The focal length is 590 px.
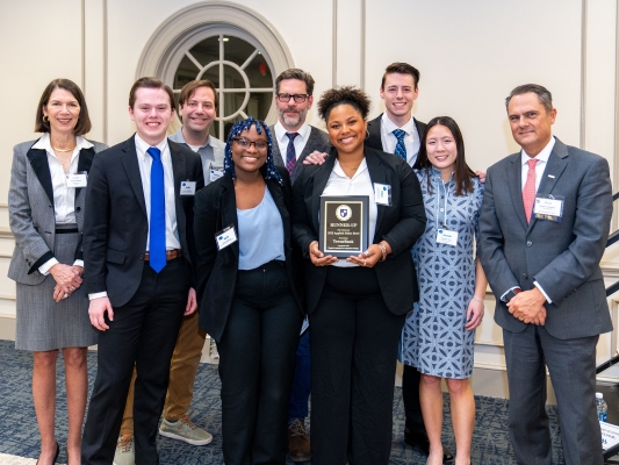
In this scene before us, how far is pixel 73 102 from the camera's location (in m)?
2.75

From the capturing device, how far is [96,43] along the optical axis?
200 inches

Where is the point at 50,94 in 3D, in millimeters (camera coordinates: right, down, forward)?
(-1211, -644, 2732)

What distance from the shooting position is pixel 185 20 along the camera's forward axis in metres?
4.88

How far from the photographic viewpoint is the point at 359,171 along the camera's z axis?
2.66 metres

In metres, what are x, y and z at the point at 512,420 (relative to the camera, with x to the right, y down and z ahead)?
(0.92, 0.85, 2.65)

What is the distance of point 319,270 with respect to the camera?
258 cm

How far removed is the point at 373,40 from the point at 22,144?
8.71ft

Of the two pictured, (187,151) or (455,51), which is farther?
(455,51)

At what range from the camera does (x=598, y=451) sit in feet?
8.23

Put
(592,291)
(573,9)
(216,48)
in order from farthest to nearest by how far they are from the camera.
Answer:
(216,48) → (573,9) → (592,291)

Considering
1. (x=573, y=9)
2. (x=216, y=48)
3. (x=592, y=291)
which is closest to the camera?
(x=592, y=291)

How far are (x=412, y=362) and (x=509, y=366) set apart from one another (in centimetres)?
45

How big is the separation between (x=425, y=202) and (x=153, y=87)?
1.36 metres

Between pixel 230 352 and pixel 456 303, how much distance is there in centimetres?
107

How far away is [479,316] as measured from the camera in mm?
2754

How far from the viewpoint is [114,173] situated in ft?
8.44

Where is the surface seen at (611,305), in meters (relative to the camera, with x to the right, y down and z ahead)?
(2.03, 0.49, 3.95)

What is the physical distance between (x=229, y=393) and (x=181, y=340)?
2.89ft

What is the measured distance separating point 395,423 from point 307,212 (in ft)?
5.53

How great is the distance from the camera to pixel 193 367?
3443 mm

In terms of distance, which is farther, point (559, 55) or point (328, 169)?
point (559, 55)

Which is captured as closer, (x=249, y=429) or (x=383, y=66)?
(x=249, y=429)
